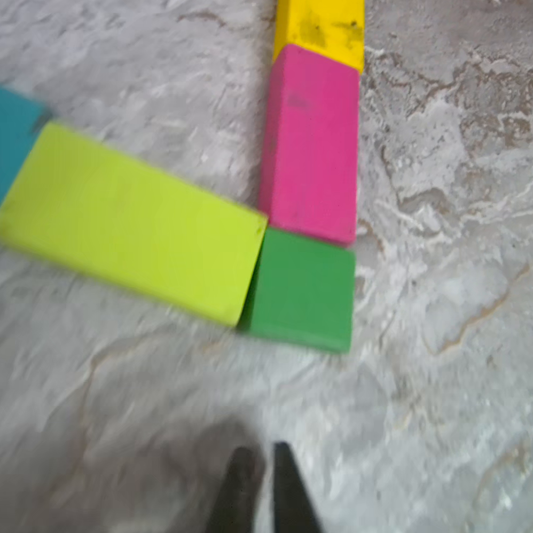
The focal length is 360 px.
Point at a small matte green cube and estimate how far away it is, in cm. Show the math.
Location: (297, 308)
Edge pixels: (292, 342), (320, 242)
Apparent span = sqrt((320 - 292)^2 + (342 - 242)^2) = 104 px
Actual span ≈ 2.8 cm
Depth = focal length * actual span / apparent span = 360 * 2.8 / 104 = 9.7 cm
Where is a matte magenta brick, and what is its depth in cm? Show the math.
Location: (308, 162)
Edge pixels: (305, 235), (319, 54)
Apparent span = sqrt((319 - 305)^2 + (235 - 54)^2) = 182 px
Actual span ≈ 5.8 cm
Depth = focal length * actual span / apparent span = 360 * 5.8 / 182 = 11.5 cm
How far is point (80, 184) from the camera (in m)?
0.085
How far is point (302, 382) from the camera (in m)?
0.109
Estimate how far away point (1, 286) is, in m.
0.088
